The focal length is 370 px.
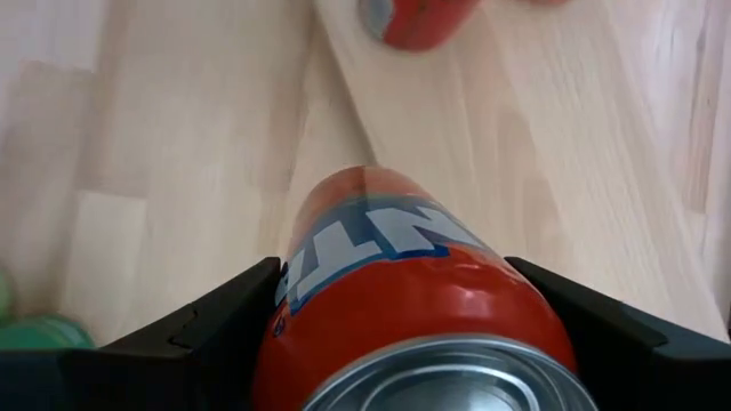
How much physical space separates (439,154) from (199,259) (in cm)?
17.5

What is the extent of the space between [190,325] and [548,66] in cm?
25.8

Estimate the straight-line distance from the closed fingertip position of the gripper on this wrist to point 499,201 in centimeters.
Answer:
14.9

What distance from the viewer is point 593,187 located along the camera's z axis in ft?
0.805

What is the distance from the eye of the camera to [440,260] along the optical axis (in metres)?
0.063

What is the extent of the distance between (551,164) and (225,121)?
0.724 ft

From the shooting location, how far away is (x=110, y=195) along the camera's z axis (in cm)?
24.5

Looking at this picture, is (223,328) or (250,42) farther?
(250,42)

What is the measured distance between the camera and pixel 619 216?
248 millimetres

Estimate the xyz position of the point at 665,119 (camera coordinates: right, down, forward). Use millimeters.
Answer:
(246, -73, 300)

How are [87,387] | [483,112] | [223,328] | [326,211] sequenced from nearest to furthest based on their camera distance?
1. [87,387]
2. [223,328]
3. [326,211]
4. [483,112]

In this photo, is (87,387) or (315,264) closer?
(87,387)

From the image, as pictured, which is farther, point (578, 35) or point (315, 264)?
point (578, 35)

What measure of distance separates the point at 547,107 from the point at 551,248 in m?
0.092

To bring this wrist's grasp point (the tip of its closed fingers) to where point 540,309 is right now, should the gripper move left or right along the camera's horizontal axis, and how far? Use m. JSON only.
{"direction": "right", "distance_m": 0.019}

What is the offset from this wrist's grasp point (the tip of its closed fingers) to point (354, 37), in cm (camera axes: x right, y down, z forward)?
(-1.7, -12.2, 11.4)

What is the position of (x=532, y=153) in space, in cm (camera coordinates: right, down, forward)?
(10.9, -3.5, 23.9)

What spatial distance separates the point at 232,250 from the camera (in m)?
0.256

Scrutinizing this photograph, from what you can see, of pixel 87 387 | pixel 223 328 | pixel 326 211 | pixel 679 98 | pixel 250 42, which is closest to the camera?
pixel 87 387

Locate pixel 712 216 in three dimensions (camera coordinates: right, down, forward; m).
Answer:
(0.289, 0.007, 0.306)

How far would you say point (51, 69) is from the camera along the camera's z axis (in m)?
0.240

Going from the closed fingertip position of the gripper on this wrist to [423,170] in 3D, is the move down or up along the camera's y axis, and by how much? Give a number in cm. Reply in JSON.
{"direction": "up", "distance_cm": 4.1}

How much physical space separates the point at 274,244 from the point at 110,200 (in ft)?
0.368

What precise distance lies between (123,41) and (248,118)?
9.5cm

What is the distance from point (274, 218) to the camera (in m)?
0.260

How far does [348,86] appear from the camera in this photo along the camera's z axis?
0.223 metres

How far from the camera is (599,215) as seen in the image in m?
0.246
